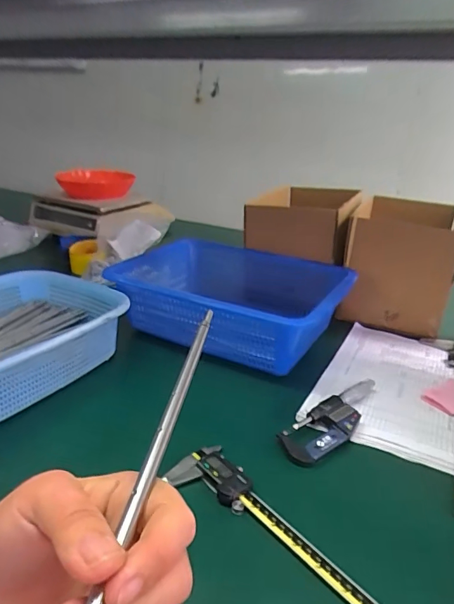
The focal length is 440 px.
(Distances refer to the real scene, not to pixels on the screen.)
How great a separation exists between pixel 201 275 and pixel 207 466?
40.1 centimetres

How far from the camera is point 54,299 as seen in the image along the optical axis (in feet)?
2.248

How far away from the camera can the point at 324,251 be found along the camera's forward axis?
0.832 metres

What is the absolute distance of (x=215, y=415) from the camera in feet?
2.048

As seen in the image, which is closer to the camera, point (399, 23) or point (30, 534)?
point (30, 534)

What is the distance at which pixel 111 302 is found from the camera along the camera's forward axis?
0.640 meters

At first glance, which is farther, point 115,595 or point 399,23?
point 399,23

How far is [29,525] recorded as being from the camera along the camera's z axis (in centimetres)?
18.1

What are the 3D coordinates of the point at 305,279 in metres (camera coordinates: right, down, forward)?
(0.135, -0.039, 0.761)

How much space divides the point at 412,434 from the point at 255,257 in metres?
0.401

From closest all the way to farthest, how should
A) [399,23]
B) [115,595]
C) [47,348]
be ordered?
[115,595], [399,23], [47,348]

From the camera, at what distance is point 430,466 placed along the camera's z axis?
478mm

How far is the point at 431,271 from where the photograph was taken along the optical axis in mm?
717

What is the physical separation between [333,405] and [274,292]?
274mm

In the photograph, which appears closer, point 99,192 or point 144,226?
point 144,226

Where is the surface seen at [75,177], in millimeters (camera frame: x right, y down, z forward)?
(-376, -309, 1098)

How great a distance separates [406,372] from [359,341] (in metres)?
0.096

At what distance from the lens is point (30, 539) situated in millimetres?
181

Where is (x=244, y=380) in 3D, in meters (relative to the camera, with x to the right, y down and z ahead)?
(0.025, 0.112, 0.629)

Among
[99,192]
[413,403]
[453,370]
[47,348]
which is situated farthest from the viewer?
[99,192]

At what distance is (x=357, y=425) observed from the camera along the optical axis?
1.726 feet

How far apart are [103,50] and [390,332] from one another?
64.0 centimetres

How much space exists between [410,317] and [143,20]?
1.917 feet
